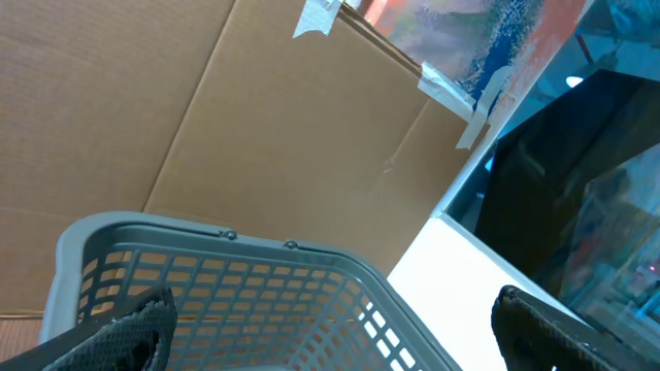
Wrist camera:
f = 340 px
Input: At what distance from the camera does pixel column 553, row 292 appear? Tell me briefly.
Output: I'd say 629 millimetres.
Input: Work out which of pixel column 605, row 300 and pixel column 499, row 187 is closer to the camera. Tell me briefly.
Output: Pixel column 605, row 300, by the look of it.
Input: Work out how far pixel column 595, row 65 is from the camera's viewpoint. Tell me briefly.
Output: 678 millimetres, roughly.
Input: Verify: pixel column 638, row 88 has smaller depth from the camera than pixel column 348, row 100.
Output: no
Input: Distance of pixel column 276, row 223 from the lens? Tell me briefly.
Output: The camera is 586 millimetres from pixel column 276, row 223.
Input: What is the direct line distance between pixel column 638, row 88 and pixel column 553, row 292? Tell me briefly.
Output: Around 416 millimetres, point to point.
